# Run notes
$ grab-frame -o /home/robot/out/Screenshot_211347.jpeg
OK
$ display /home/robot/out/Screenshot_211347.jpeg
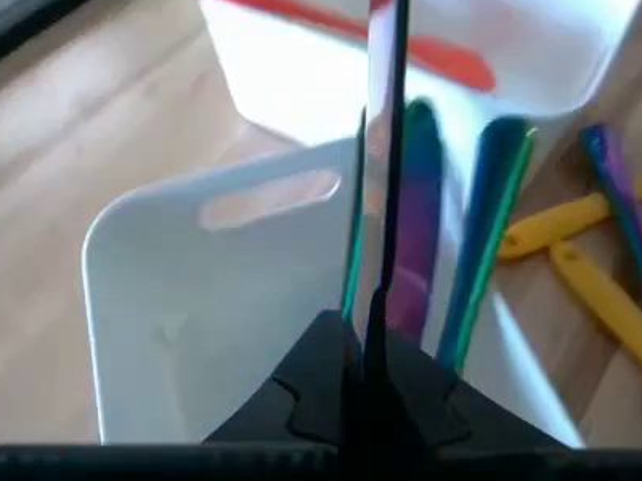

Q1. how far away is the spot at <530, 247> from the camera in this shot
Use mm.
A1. 259 millimetres

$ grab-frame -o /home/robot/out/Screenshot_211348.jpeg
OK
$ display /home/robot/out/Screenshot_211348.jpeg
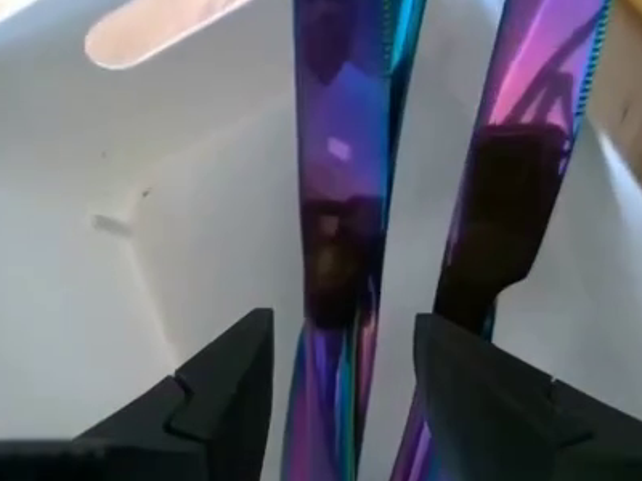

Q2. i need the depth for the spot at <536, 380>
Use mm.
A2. 75 millimetres

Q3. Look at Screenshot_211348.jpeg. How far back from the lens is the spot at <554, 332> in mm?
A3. 156 millimetres

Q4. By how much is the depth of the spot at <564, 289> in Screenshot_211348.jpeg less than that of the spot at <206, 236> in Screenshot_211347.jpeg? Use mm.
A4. 66 millimetres

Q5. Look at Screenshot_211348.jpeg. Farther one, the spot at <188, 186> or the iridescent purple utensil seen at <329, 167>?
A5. the spot at <188, 186>

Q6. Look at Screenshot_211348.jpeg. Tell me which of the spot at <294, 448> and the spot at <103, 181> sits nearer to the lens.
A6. the spot at <294, 448>

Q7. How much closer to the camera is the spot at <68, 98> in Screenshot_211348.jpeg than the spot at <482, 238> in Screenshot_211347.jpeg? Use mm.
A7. 44 millimetres

